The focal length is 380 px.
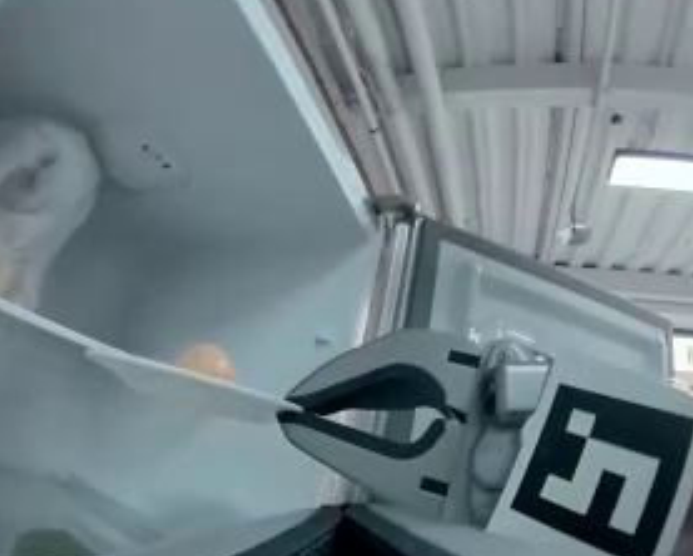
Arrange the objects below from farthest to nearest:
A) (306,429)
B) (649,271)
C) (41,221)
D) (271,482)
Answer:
(649,271)
(271,482)
(41,221)
(306,429)

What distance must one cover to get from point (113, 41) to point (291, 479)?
44.6 centimetres

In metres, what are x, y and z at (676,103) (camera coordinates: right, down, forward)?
(1.474, -0.834, 1.325)

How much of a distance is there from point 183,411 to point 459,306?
0.372 meters

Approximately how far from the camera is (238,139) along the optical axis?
1.150 ft

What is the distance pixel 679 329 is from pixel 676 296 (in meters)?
0.541

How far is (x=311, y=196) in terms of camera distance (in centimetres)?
41.9

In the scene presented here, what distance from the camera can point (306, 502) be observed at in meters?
0.357

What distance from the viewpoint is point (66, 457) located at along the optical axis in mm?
470

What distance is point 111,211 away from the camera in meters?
0.507

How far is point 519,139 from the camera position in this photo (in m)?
2.055

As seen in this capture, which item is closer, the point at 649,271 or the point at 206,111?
the point at 206,111

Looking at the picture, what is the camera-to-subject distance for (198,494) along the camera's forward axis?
1.288 ft

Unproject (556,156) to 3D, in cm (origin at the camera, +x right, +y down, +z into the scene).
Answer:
(125.1, -75.5, 207.6)

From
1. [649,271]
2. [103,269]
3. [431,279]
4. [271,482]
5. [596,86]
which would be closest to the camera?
[271,482]

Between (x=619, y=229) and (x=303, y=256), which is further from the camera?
(x=619, y=229)

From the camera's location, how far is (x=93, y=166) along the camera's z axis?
13.94 inches

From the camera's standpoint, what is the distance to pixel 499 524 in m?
0.111

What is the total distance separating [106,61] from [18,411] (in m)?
0.475

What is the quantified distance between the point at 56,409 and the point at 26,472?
104mm

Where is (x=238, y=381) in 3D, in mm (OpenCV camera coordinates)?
(-136, 129, 453)

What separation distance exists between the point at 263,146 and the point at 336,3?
1253 millimetres

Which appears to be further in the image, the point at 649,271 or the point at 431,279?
the point at 649,271
